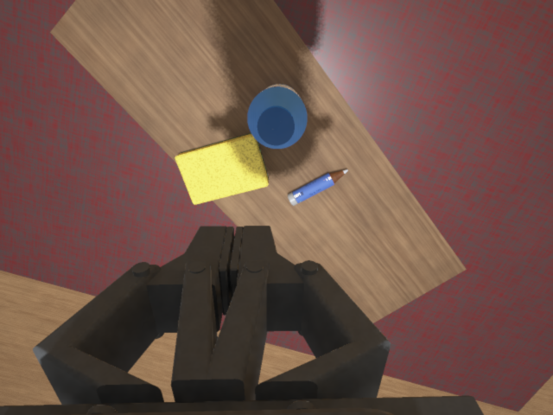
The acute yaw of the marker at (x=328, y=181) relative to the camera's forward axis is 57°.
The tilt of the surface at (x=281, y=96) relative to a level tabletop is 65°.
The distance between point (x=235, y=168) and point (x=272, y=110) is 0.17 m.
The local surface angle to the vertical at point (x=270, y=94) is 25°.
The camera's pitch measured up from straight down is 23°.
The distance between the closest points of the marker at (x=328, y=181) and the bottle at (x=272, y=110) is 0.08 m.
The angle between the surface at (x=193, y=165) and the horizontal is 0°.
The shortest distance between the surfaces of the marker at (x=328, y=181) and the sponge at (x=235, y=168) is 0.03 m.
